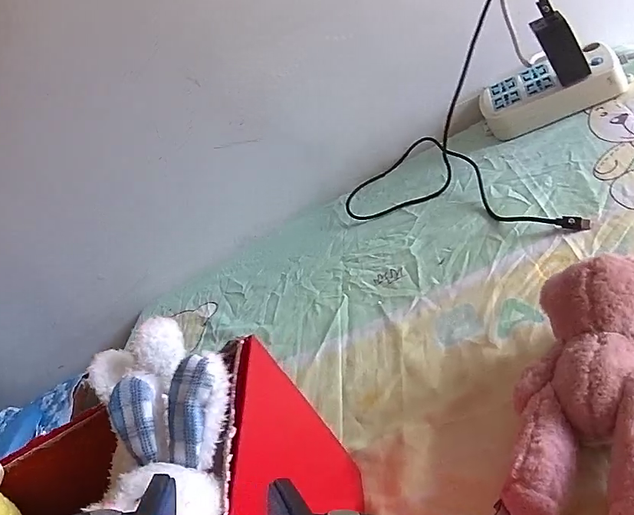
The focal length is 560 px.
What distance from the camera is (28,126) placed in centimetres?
67.7

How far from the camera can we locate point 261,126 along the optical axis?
0.685 meters

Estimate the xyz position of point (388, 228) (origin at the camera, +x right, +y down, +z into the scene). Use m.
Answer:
(0.074, -0.031, 0.592)

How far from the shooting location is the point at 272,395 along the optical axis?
0.281m

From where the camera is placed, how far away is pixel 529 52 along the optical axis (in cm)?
62.6

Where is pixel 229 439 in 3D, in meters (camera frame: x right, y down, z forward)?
(-0.036, 0.076, 0.229)

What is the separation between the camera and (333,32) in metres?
0.627

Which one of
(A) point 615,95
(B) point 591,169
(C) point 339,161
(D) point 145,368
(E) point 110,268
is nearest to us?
(D) point 145,368

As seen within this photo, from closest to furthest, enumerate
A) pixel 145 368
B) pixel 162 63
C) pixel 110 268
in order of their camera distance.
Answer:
1. pixel 145 368
2. pixel 162 63
3. pixel 110 268

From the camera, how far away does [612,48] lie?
1.983 ft

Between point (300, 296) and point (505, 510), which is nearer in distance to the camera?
point (505, 510)

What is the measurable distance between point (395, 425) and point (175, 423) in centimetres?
18.3

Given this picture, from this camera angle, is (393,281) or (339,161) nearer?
(393,281)

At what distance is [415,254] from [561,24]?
0.281 meters

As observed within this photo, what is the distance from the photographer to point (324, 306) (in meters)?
0.544

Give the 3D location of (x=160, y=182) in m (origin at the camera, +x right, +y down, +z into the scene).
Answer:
(-0.199, -0.101, 0.722)

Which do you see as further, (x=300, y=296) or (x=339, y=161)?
(x=339, y=161)

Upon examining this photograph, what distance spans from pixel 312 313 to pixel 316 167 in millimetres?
235

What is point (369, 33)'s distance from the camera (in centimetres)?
62.7

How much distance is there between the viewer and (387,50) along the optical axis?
637 millimetres

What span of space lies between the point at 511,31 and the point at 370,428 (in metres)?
0.486

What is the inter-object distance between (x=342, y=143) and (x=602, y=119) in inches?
12.29

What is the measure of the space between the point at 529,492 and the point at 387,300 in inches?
10.45
